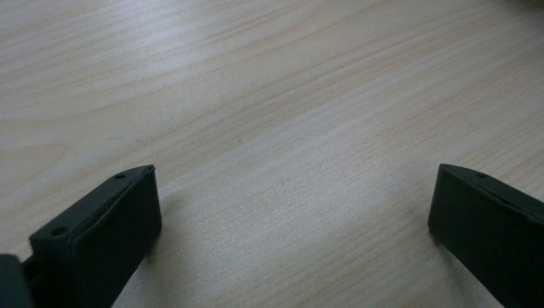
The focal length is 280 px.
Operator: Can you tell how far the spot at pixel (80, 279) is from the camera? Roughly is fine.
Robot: 5 cm
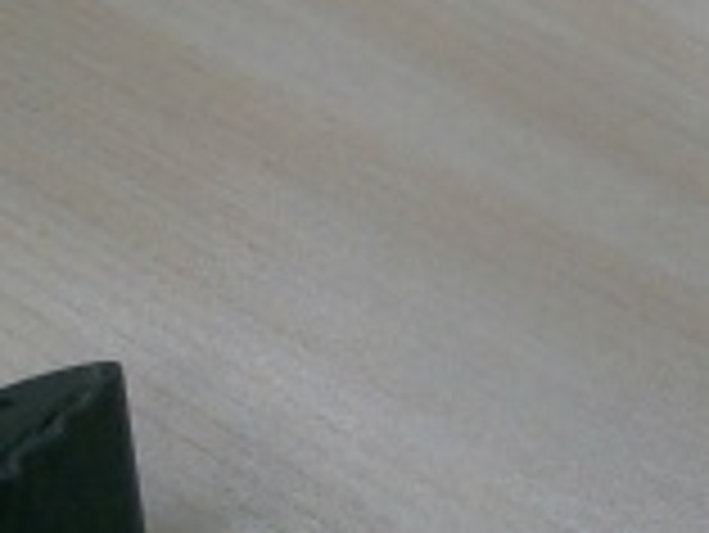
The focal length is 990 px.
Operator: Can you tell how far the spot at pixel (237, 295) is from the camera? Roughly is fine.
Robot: 11 cm
